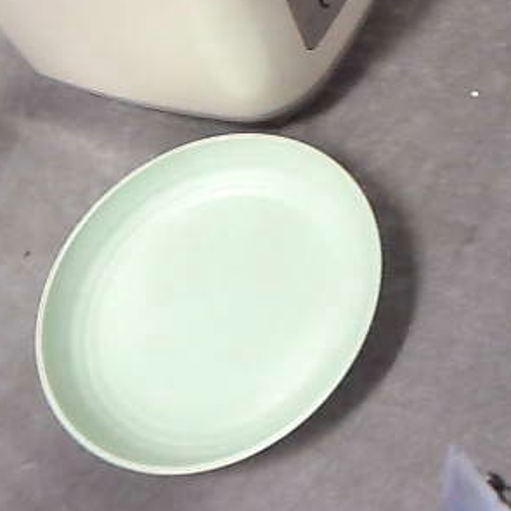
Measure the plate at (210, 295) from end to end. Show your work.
True size ~ 20.0 cm
Opposite edges: (74, 437), (342, 169)
Size in the image = sqrt((342 - 74)**2 + (437 - 169)**2) = 379 px
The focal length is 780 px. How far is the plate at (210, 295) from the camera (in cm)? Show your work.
Depth = focal length * true size / size in the image = 780 * 20.0 / 379 = 41.2 cm
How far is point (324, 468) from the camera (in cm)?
37.1
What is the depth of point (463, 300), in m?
0.375
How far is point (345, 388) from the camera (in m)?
0.383
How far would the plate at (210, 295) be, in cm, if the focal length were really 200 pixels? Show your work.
Depth = focal length * true size / size in the image = 200 * 20.0 / 379 = 10.6 cm
